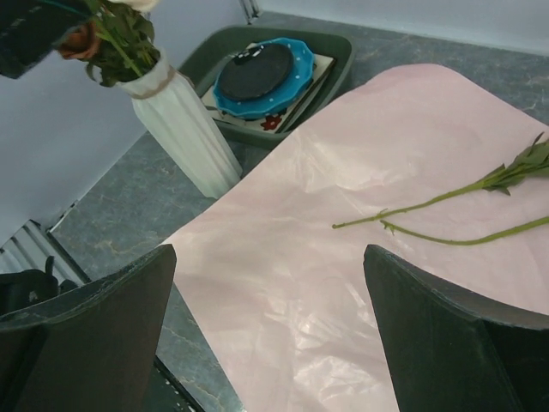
If I push the vase from its right side, will it move away from the centre or toward the centre of the photo? Answer: away from the centre
If you cut the photo in half but wanted to keep the vase, which half would you throw away, left or right? Answer: right
